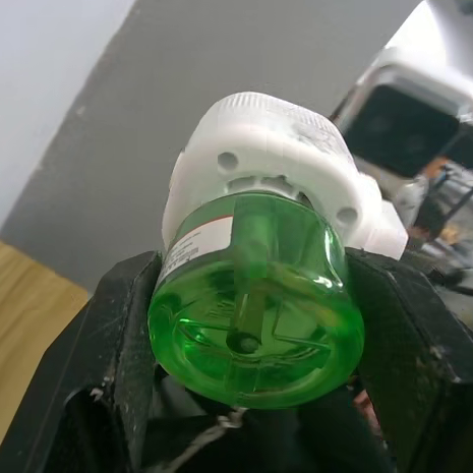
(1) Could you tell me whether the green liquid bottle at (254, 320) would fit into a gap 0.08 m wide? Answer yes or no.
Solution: yes
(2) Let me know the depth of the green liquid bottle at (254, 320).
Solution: 0.078 m
